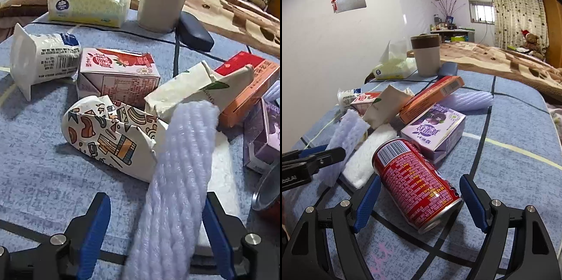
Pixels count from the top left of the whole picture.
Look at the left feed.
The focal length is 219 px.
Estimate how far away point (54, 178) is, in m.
0.134
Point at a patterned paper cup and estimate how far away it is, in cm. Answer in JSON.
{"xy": [106, 136], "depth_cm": 14.5}
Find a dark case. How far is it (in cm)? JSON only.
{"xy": [195, 30], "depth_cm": 33.6}
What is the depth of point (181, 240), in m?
0.089
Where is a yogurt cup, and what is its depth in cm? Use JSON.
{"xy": [43, 58], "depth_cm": 15.8}
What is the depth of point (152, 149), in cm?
14.0
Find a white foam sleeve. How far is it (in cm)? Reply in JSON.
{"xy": [178, 196], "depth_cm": 9.9}
